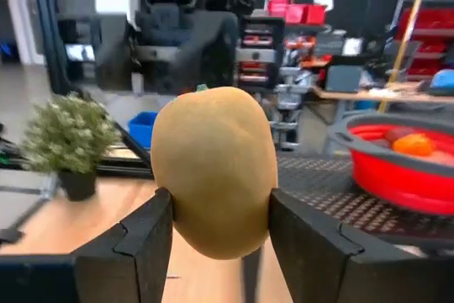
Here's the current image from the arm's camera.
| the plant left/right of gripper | left |
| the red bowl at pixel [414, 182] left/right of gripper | right |
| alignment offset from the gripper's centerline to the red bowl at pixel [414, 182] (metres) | right by 0.237; down by 0.080 |
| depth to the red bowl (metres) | 0.299 |
